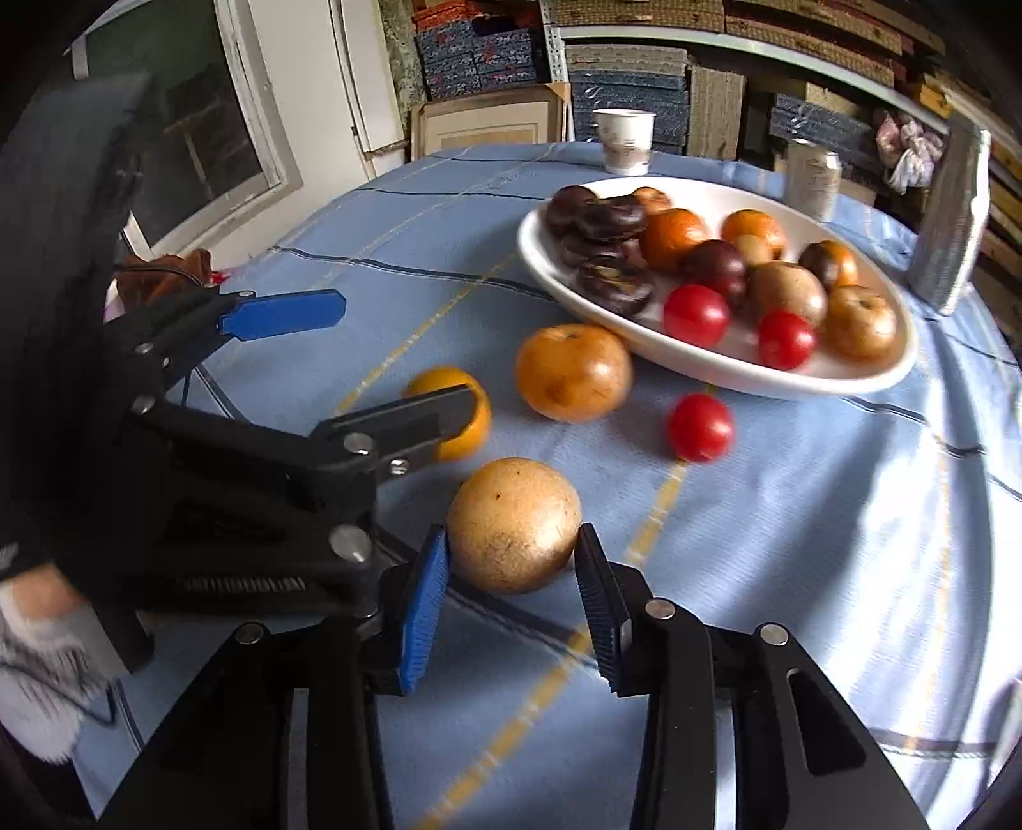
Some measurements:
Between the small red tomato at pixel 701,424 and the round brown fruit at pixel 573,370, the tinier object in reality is the small red tomato.
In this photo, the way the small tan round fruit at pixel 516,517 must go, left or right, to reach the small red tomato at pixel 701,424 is right.
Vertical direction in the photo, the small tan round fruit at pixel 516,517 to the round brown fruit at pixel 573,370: up.
